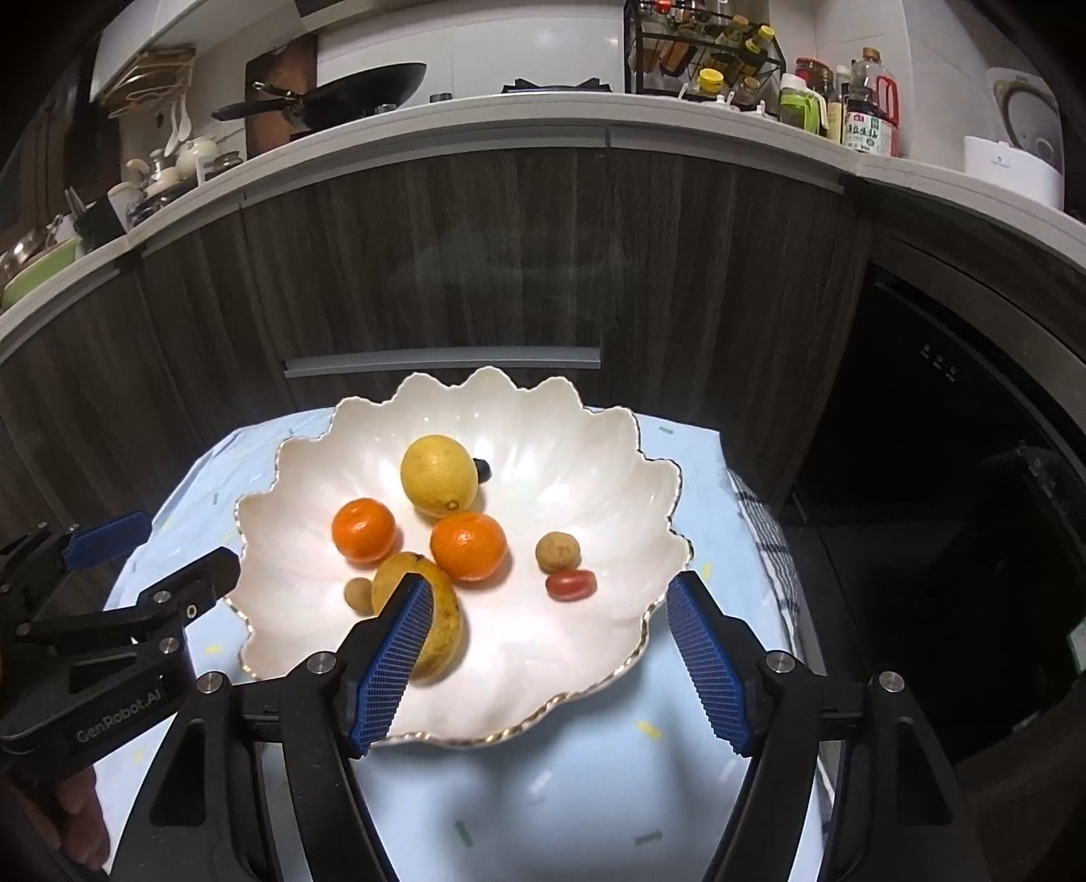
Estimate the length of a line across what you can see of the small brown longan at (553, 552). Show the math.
Physical size ≈ 2.7 cm
Edges: (536, 555), (579, 548)
Apparent size = √((579 - 536)² + (555 - 548)²) = 44 px
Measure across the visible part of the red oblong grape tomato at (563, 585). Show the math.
Physical size ≈ 3.1 cm
Edges: (546, 585), (596, 585)
Apparent size = 596 - 546 = 50 px
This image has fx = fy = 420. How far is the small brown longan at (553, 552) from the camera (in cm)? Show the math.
Distance = focal length · physical size / apparent size = 420 · 2.7 / 44 = 25.8 cm
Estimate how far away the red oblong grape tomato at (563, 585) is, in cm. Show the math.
Distance = focal length · physical size / apparent size = 420 · 3.1 / 50 = 26.0 cm
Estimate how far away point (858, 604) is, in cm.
50.9
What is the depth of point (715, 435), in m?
0.35
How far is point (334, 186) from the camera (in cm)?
45.1
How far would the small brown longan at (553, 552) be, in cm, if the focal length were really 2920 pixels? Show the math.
Distance = focal length · physical size / apparent size = 2920 · 2.7 / 44 = 179.2 cm
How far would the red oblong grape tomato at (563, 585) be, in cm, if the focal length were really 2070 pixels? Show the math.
Distance = focal length · physical size / apparent size = 2070 · 3.1 / 50 = 128.3 cm
